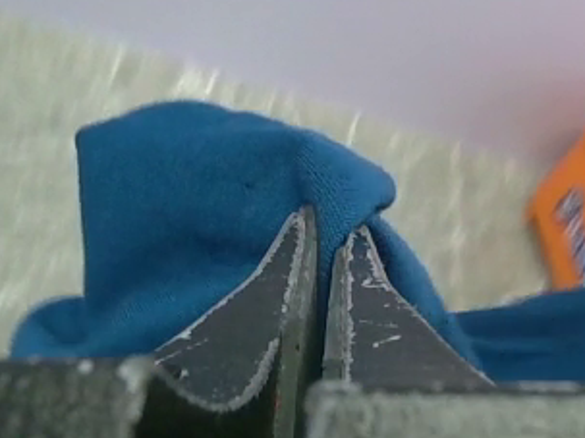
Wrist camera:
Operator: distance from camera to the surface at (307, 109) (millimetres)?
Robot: 865 millimetres
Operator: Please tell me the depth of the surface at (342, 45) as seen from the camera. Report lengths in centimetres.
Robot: 82.2 centimetres
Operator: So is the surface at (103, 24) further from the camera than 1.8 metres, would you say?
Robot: no
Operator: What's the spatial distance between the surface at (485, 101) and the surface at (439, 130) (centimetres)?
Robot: 7.1 centimetres
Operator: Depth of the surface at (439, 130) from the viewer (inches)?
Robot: 37.3 inches
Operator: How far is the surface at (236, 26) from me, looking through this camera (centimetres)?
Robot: 78.9 centimetres
